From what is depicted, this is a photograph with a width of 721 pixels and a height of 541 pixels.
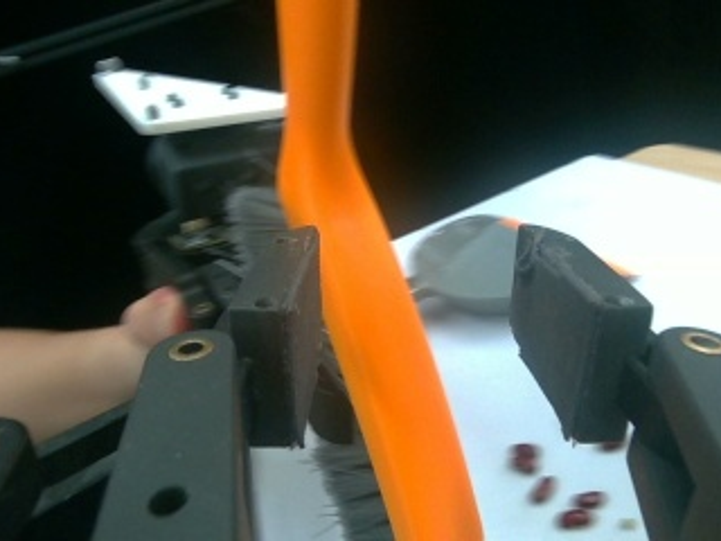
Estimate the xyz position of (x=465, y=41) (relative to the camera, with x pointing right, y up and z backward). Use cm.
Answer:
(21.8, 47.3, -100.0)

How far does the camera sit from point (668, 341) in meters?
0.068

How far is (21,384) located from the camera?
0.322 m

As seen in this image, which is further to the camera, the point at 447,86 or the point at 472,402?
the point at 447,86

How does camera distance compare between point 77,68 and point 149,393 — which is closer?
point 149,393

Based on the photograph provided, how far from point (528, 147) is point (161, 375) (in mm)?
1181

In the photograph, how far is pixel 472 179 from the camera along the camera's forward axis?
3.646 ft

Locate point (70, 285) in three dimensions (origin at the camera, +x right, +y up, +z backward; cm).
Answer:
(-57.8, -2.9, -100.3)

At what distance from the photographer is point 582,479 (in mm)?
258

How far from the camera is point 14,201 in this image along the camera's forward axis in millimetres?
921

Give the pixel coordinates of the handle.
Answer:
(368,305)

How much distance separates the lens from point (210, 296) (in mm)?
188

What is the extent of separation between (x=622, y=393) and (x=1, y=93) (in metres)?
1.064

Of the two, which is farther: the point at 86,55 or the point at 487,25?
the point at 487,25

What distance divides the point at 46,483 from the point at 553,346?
7.8cm

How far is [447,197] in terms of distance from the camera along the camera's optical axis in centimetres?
110.5

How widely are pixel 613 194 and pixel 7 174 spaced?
0.989 meters

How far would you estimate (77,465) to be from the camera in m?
0.067
